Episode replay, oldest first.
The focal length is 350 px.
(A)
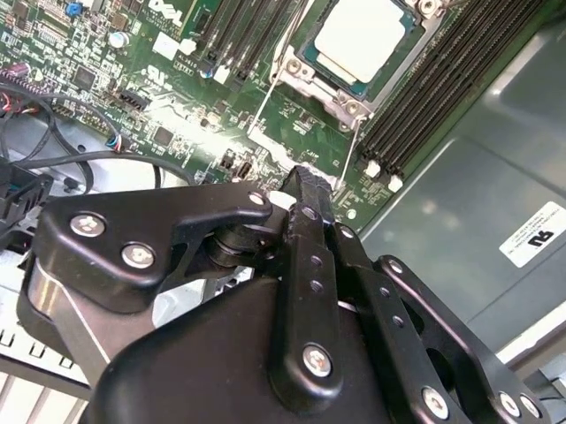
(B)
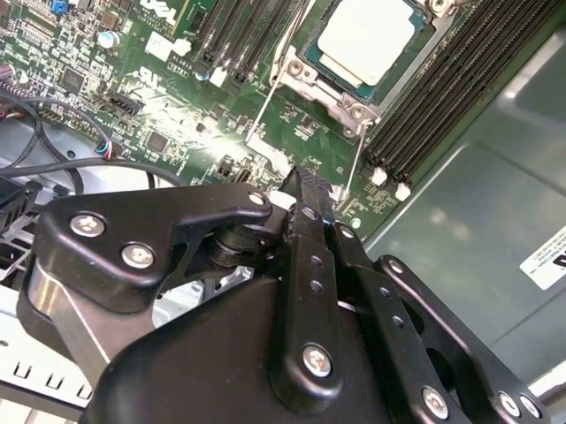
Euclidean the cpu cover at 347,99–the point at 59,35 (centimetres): 16.8
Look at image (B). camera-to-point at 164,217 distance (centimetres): 8.3
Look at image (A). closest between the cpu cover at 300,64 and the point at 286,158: cpu cover at 300,64
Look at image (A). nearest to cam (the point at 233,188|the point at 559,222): point at 233,188
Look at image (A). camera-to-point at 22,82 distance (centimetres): 21.9
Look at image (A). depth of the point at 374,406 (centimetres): 6.7
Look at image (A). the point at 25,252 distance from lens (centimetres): 20.8
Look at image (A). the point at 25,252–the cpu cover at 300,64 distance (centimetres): 20.0
